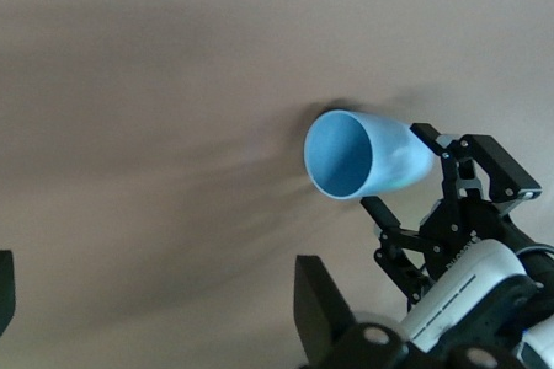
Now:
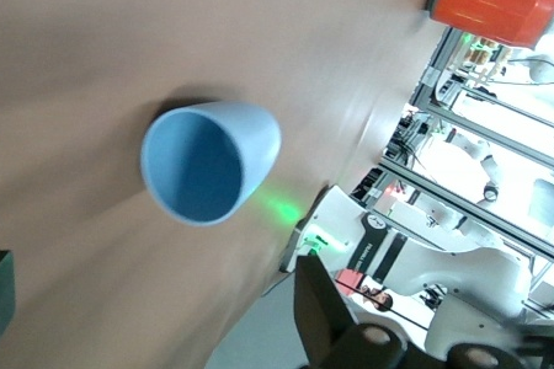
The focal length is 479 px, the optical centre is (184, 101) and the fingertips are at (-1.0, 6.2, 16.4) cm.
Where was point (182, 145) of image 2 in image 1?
[342, 143]
